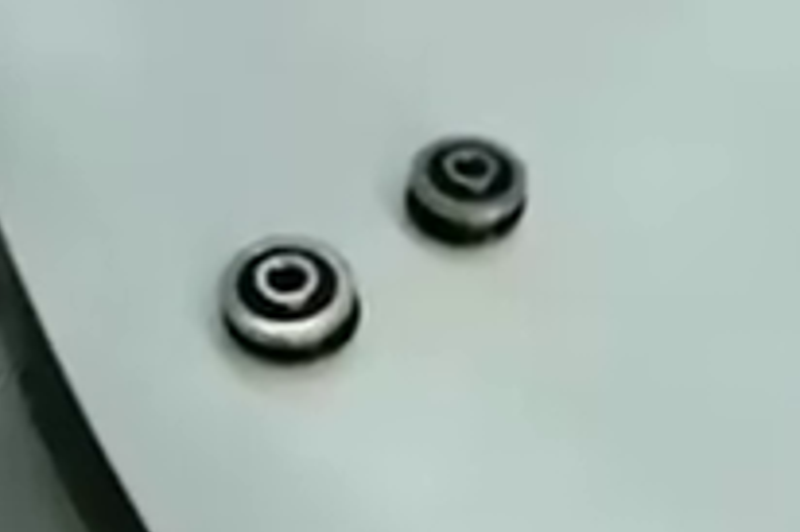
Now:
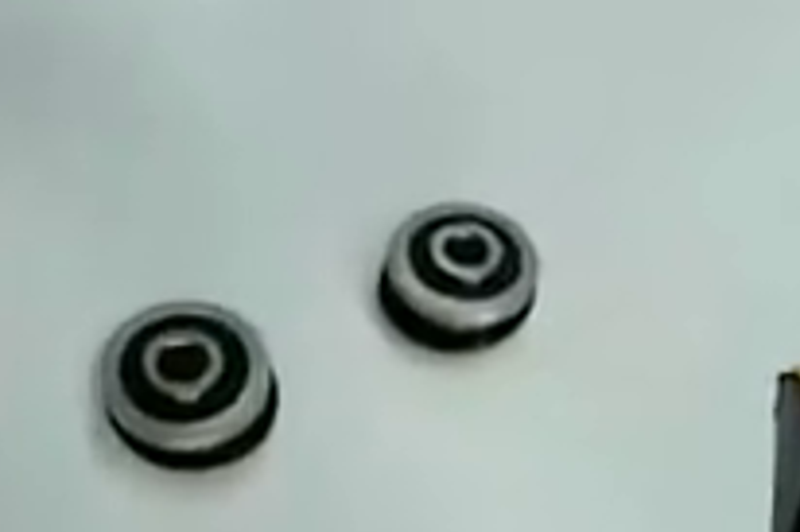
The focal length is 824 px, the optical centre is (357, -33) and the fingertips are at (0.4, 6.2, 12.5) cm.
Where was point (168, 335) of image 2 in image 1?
[272, 261]
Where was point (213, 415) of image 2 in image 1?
[315, 316]
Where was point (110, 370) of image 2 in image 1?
[228, 291]
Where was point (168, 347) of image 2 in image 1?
[273, 269]
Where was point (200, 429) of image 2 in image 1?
[306, 327]
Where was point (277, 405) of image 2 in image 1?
[360, 303]
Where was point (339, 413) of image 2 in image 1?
[401, 304]
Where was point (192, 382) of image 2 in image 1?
[296, 293]
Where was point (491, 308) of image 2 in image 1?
[496, 207]
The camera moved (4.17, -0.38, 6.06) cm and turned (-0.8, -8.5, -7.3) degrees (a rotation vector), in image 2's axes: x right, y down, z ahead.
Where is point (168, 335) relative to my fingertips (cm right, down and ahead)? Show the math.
In image 1: (272, 261)
Lens distortion: significant, but it mostly cancels in the depth
Without the rotation = (272, 261) rotated by (0.8, 8.5, 7.3) degrees = (359, 241)
Shift in x = 359 - 168 = 191 px
Pixels from centre = 359 - 357 = 2 px
Depth = (focal length × move right - pixels from centre × move ahead) / shift = (824 × 4.17 - 2 × 6.06) / 191 = (3436.08 - 12.12) / 191 = 3423.96 / 191 = 17.9 cm
Right of the camera ≈ -4.5 cm
Down from the camera ≈ 8.8 cm
Offset = (right, down, depth) - fingertips = (-4.5, 8.8, 17.9) - (0.4, 6.2, 12.5) = (-4.9, 2.6, 5.4) cm
Between the fingers? no
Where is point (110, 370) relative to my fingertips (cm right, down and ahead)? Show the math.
In image 1: (228, 291)
Lens distortion: too large to triangulate
Depth ≈ 17.3 cm
Right of the camera ≈ -5.9 cm
Down from the camera ≈ 9.6 cm
Offset = (right, down, depth) - fingertips = (-5.9, 9.6, 17.3) - (0.4, 6.2, 12.5) = (-6.3, 3.4, 4.8) cm
Between the fingers? no
